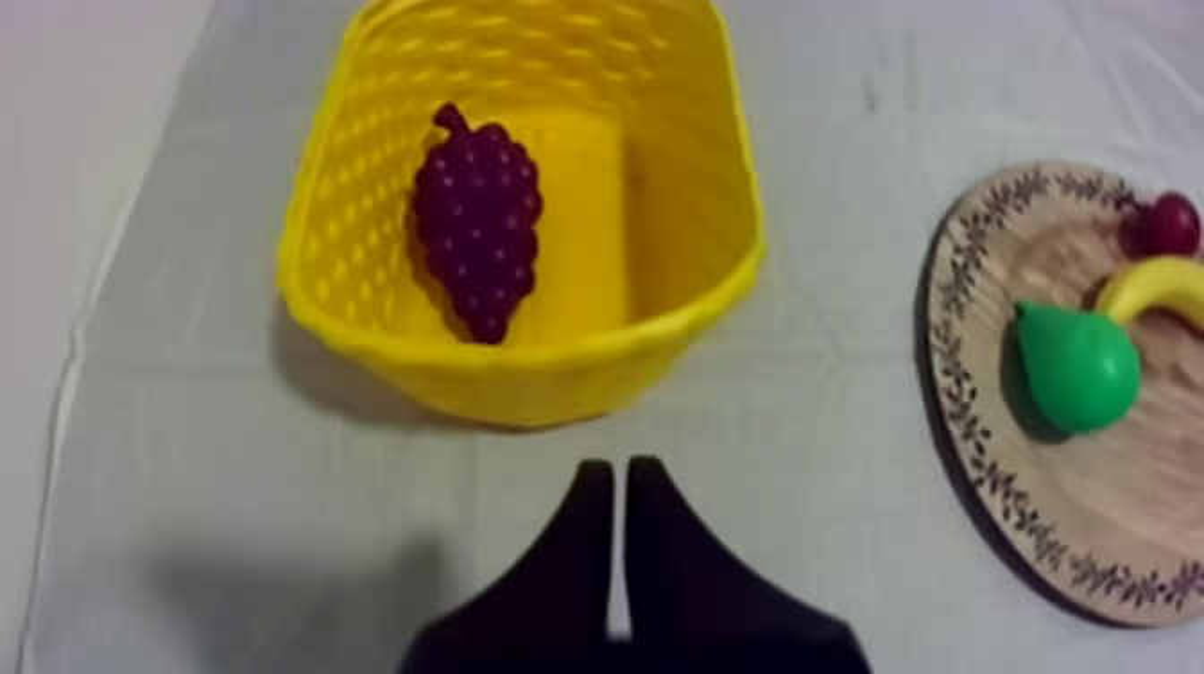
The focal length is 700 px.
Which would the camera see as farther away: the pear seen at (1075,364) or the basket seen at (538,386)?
the pear

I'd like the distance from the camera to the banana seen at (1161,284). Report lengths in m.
Somewhere near 0.339 metres.

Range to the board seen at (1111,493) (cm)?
Looks like 31.9 centimetres.

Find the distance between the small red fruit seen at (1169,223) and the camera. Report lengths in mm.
It's 350 millimetres away.

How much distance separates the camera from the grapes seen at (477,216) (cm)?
Looks like 33.6 centimetres.

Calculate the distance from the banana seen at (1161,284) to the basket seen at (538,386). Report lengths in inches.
Close to 15.7 inches.

